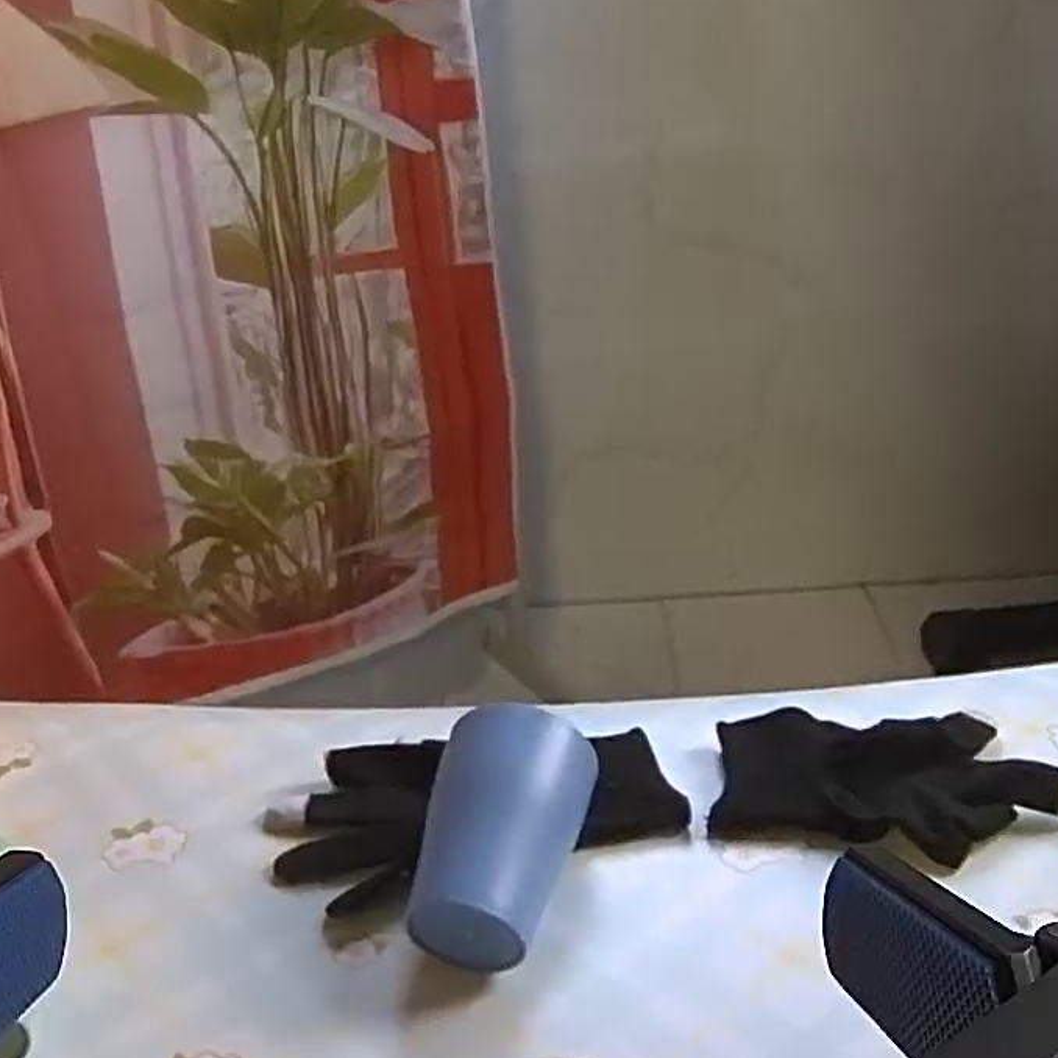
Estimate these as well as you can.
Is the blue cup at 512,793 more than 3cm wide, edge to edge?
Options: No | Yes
Yes
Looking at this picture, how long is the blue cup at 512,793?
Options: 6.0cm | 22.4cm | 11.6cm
11.6cm
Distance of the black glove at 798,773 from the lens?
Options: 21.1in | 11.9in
21.1in
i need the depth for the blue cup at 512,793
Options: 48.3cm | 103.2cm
48.3cm
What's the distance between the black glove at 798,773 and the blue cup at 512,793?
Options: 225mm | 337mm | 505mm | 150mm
150mm
